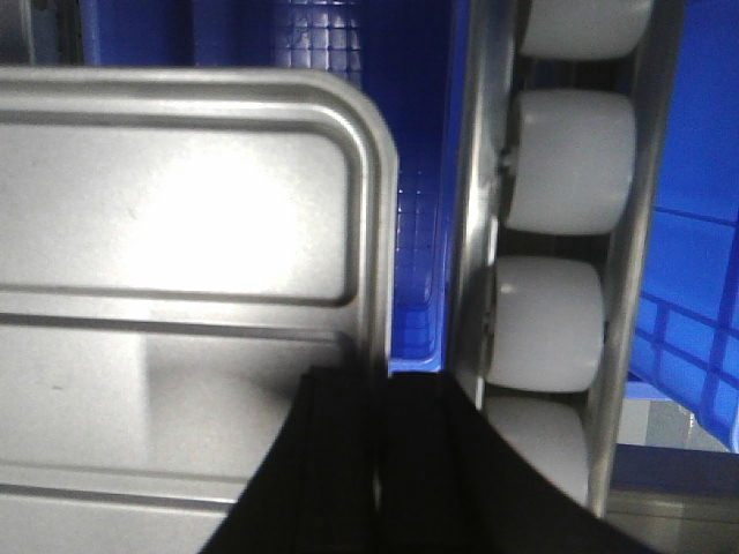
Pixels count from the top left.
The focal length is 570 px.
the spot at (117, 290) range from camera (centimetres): 12.8
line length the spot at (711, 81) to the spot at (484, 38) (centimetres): 33.0
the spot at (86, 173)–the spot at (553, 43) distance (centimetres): 10.5
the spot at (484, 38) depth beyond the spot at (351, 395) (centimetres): 3.0
